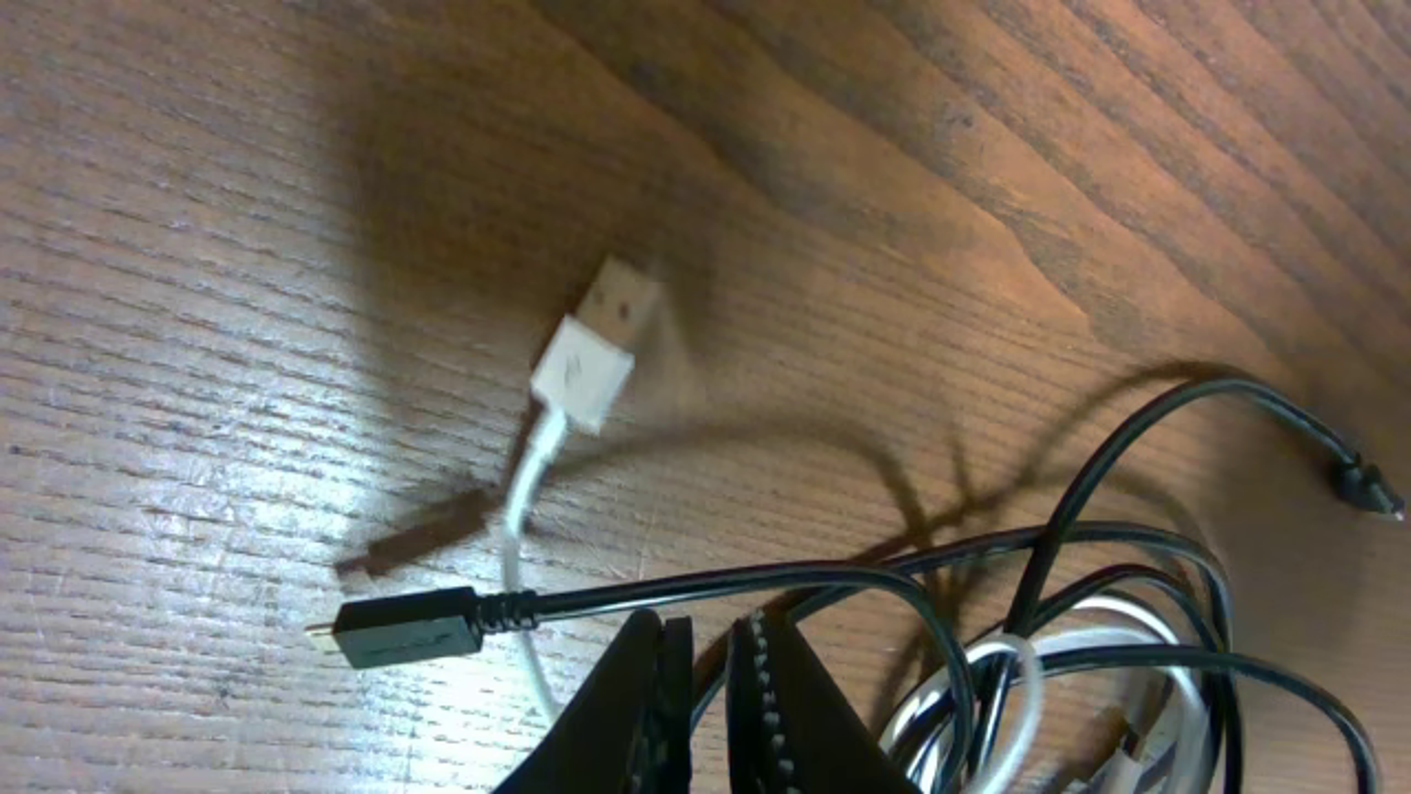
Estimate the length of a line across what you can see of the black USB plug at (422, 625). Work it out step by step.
Actual size ≈ 3.9 cm
Endpoints: (313, 641), (531, 611)
Size in pixels = √((531 - 313)² + (641 - 611)²) = 220 px
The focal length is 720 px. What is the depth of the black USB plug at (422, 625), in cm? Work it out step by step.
Depth = focal length × actual size / size in pixels = 720 × 3.9 / 220 = 12.8 cm
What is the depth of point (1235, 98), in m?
0.152
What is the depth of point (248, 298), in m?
0.107
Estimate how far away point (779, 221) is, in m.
0.129
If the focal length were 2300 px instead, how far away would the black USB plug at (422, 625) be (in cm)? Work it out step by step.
Depth = focal length × actual size / size in pixels = 2300 × 3.9 / 220 = 40.8 cm
